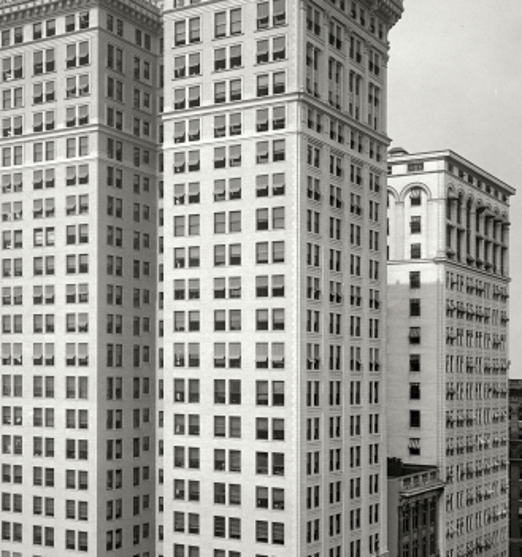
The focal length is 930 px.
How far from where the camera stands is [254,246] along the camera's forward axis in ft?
261

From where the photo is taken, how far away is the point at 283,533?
7540 cm

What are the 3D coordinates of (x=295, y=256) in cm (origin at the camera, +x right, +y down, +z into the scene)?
(285, -179, 7760)

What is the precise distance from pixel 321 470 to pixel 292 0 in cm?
3959

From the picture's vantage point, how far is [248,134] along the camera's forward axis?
266 ft

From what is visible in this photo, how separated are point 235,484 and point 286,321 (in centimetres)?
1461

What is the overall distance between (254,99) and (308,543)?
124 feet

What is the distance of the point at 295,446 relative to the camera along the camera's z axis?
7544 cm

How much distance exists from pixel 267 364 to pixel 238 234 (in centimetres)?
1155

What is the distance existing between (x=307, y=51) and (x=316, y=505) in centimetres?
3853

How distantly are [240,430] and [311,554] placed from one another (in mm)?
11867

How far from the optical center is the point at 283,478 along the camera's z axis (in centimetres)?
7592

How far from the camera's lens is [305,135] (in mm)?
79601

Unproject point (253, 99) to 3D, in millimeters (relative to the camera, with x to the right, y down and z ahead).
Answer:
(-744, -15265, 81026)

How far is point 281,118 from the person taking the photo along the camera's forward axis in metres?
80.0

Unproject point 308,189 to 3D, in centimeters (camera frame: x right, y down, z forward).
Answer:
(398, -747, 7998)

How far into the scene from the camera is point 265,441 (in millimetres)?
76990

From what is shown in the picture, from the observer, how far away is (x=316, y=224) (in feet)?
265
